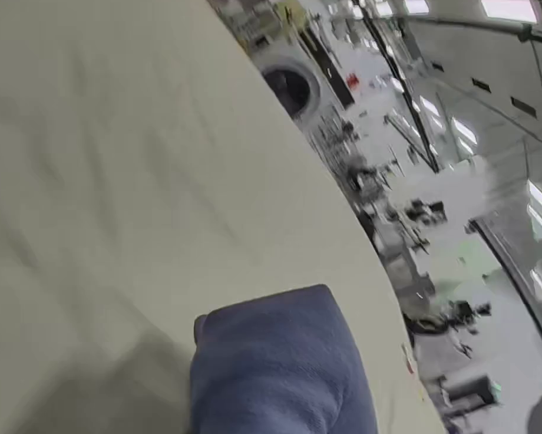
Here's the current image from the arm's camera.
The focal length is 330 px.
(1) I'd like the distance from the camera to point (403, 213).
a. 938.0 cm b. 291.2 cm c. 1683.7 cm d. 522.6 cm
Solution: d. 522.6 cm
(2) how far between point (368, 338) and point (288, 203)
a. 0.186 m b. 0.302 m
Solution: b. 0.302 m
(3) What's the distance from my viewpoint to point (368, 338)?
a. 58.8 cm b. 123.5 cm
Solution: a. 58.8 cm
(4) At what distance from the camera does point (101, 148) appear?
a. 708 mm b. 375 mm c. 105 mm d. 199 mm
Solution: d. 199 mm
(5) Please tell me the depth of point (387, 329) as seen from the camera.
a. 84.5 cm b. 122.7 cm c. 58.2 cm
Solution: a. 84.5 cm
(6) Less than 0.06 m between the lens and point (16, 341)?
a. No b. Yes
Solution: a. No
